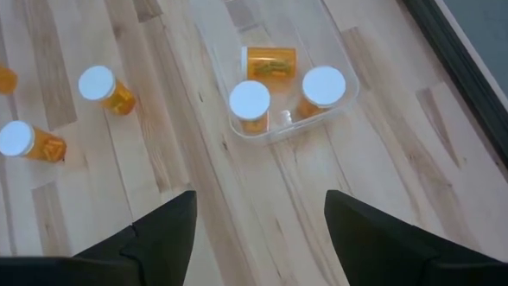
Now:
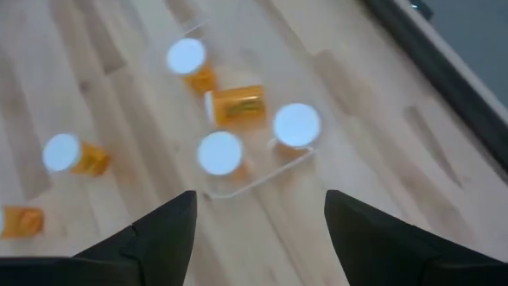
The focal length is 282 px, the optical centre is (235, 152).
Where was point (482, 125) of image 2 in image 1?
[486, 113]
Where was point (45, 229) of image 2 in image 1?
[66, 159]
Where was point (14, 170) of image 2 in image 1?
[40, 100]
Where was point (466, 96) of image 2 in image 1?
[477, 85]
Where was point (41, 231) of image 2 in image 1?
[62, 159]
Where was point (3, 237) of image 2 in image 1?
[28, 156]
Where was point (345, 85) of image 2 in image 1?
[367, 61]
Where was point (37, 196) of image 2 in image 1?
[61, 127]
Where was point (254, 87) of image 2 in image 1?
[287, 50]
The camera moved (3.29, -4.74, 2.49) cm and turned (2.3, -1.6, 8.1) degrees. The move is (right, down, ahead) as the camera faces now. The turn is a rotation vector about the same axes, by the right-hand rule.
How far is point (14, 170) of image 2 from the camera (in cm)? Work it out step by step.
In image 1: (40, 100)
Lens distortion: small
Corrected for the turn = (40, 100) rotated by (-2.3, 1.6, -8.1) degrees = (48, 139)
Shift in x = 48 - 14 = 34 px
Pixels from centre = 48 - 235 = -187 px
Depth = (focal length × move right - pixels from centre × move ahead) / shift = (282 × 3.29 - (-187) × 2.49) / 34 = (927.78 - (-465.63)) / 34 = 1393.41 / 34 = 41.0 cm
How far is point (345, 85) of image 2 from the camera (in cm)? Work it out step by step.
In image 1: (367, 61)
Lens distortion: small
Corrected for the turn = (367, 61) rotated by (-2.3, 1.6, -8.1) degrees = (361, 54)
Shift in y = 54 - 85 = -31 px
Pixels from centre = 54 - 152 = -98 px
Depth = (focal length × move down - pixels from centre × move ahead) / shift = (282 × (-4.74) - (-98) × 2.49) / (-31) = (-1336.68 - (-244.02)) / (-31) = -1092.66 / (-31) = 35.2 cm
